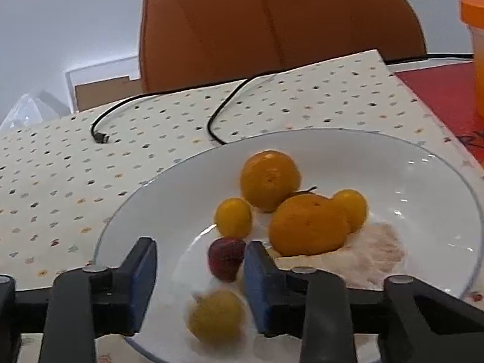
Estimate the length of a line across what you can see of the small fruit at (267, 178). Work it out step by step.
Physical size ≈ 3.9 cm
Edge pixels: (245, 198), (291, 158)
Size in pixels = sqrt((291 - 245)^2 + (198 - 158)^2) = 61 px
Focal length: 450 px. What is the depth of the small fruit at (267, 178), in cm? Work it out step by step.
Depth = focal length * physical size / size in pixels = 450 * 3.9 / 61 = 28.8 cm
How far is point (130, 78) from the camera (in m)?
1.766
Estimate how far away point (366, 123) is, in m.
0.387
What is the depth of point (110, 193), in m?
0.372
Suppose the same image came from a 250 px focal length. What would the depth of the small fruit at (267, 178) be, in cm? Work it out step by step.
Depth = focal length * physical size / size in pixels = 250 * 3.9 / 61 = 16.0 cm
